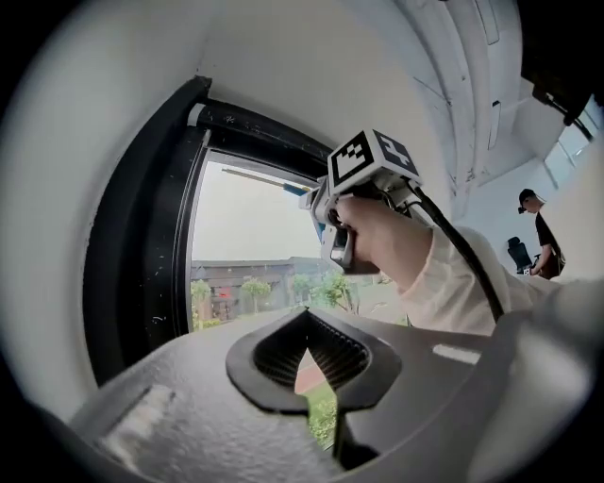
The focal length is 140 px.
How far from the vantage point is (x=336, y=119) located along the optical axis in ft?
1.011

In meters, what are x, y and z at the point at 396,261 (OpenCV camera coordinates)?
(0.086, 0.021, 0.117)

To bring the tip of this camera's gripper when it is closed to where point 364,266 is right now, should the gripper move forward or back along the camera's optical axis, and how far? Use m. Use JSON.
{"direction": "forward", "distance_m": 0.050}

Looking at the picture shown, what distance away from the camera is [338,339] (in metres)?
0.071

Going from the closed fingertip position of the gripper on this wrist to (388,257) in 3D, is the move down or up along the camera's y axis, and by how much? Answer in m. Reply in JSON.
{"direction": "up", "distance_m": 0.036}

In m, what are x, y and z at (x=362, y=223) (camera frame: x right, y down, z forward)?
(0.062, -0.017, 0.143)

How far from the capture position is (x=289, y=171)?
0.857 feet

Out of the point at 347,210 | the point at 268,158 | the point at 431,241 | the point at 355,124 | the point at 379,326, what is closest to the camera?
the point at 379,326

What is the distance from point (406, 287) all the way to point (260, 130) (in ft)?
0.976

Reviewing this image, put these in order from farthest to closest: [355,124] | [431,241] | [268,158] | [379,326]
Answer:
[355,124]
[268,158]
[431,241]
[379,326]

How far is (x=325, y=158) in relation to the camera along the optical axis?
0.283m

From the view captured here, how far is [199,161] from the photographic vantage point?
0.522ft

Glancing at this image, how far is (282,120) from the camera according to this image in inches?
11.62

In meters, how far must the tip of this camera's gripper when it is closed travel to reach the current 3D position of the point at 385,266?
0.080

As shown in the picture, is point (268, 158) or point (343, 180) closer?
point (343, 180)

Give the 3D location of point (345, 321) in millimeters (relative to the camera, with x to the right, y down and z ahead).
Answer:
(27, 53, 82)

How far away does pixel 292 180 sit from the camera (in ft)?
0.941

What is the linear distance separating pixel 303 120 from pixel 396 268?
390 millimetres

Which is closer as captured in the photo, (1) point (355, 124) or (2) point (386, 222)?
(2) point (386, 222)

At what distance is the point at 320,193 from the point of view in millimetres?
166

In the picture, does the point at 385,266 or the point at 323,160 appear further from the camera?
the point at 323,160

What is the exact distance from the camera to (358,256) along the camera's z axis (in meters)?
0.156

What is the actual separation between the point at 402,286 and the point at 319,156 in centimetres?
27.7

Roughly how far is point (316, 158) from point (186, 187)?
0.788ft

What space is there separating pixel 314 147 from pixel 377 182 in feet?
0.654

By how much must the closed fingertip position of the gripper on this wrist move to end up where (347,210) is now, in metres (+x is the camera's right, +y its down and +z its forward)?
(0.039, -0.084, 0.038)

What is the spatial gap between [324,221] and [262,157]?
0.544 feet
